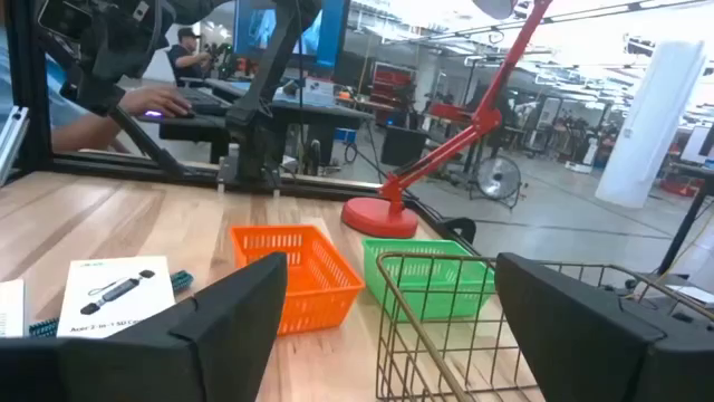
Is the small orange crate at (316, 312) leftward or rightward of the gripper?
left

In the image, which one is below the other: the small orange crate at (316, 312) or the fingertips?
the small orange crate at (316, 312)

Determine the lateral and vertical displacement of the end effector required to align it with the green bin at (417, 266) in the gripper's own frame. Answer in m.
0.069 m right / 0.197 m down

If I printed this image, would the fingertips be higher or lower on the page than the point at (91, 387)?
higher

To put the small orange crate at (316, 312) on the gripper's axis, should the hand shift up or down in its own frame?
down

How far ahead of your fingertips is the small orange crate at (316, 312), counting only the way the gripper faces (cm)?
roughly 20.5 cm

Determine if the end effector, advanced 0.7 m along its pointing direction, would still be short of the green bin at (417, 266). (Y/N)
N

